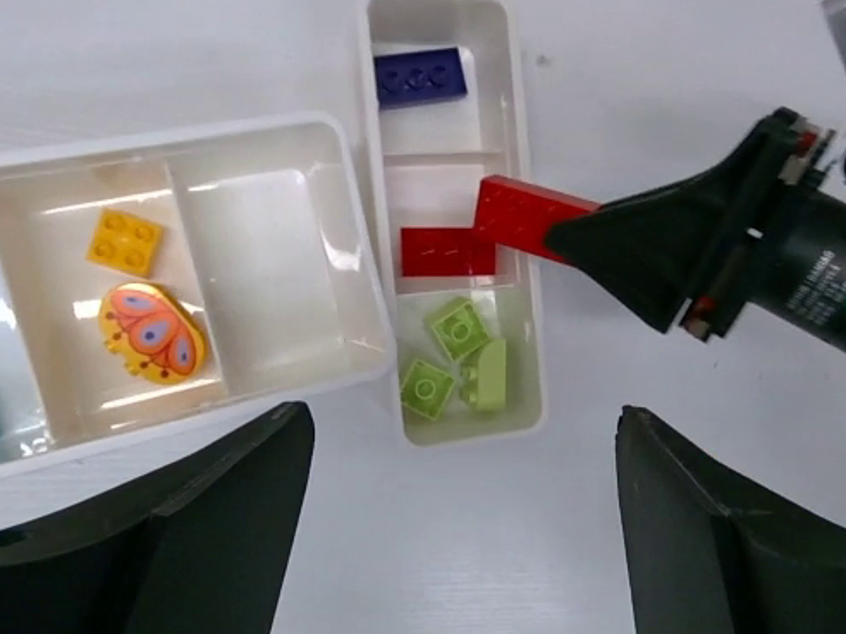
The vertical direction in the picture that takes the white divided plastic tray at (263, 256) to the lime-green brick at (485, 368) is down.
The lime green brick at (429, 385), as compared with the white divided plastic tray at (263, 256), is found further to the right in the image.
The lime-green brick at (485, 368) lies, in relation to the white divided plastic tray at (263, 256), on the right side of it in the image.
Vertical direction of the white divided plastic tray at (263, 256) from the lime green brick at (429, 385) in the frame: up
